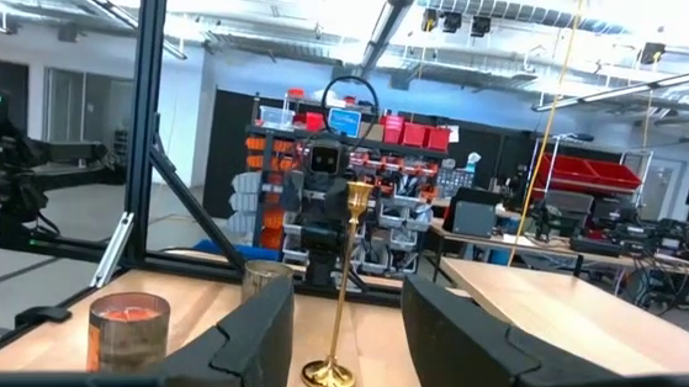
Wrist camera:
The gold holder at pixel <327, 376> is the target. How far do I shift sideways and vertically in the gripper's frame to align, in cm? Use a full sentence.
Move the gripper 1.0 centimeters to the right and 28.7 centimeters down.
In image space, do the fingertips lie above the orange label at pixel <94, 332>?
Yes.
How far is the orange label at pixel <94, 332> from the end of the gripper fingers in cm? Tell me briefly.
Around 35.7 centimeters, I'd say.
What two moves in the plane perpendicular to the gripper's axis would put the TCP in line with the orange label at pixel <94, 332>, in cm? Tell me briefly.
Shift 21.7 centimeters to the left and 17.4 centimeters down.
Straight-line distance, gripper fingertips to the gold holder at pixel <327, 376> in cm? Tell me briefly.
41.1 centimeters away.
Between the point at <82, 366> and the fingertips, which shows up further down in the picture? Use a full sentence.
In the picture, the point at <82, 366> appears further down.
